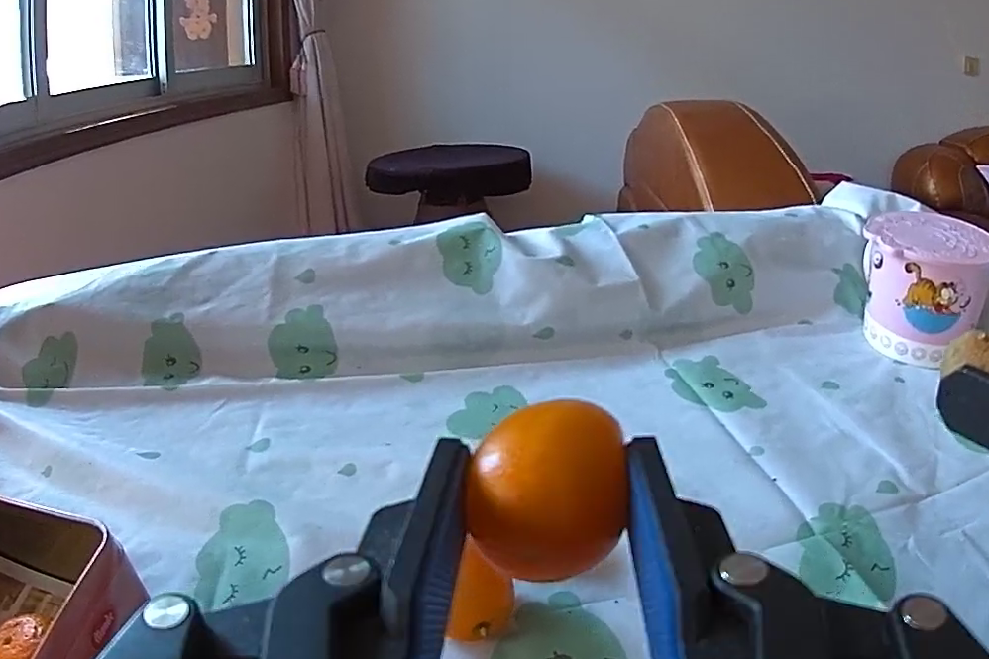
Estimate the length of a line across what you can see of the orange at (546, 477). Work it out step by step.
Real size ≈ 3.6 cm
Opposite edges: (546, 401), (546, 582)
Size in pixels = 582 − 401 = 181 px
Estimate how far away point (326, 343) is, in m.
0.35
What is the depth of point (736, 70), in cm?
227.0
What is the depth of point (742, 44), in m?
2.23
